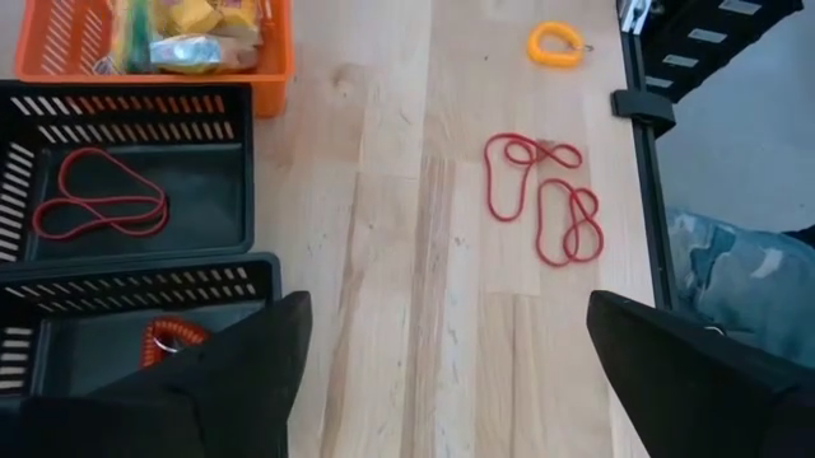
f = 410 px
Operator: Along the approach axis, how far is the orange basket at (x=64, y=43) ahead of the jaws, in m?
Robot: About 0.189 m
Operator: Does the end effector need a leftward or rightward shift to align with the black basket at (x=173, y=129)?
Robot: Left
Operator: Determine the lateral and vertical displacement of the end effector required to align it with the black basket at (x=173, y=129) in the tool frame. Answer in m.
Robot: Left 0.170 m / up 0.027 m
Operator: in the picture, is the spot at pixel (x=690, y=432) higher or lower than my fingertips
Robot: Lower
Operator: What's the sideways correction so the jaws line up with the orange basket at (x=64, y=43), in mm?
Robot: Left 232 mm
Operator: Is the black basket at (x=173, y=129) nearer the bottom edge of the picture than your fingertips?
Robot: No
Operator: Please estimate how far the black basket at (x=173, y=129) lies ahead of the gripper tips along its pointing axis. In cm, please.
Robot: About 18.5 cm
